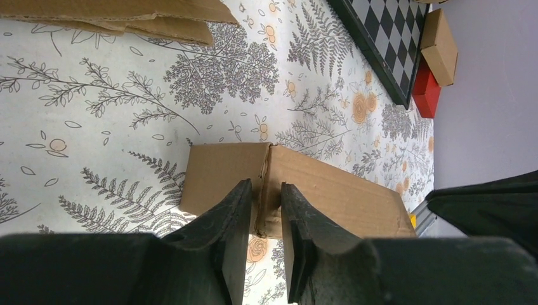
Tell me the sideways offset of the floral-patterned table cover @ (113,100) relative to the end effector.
3.9 inches to the left
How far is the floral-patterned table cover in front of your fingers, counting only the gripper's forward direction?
about 2.3 inches
